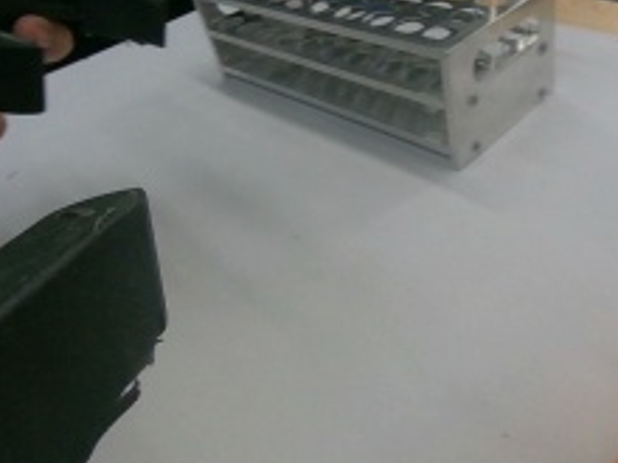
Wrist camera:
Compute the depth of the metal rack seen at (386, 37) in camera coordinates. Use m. 0.323
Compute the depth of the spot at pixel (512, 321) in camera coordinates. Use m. 0.252
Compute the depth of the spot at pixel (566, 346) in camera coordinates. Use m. 0.235
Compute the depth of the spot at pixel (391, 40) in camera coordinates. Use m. 0.321
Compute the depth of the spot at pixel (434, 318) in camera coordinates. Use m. 0.265
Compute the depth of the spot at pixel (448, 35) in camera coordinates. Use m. 0.307
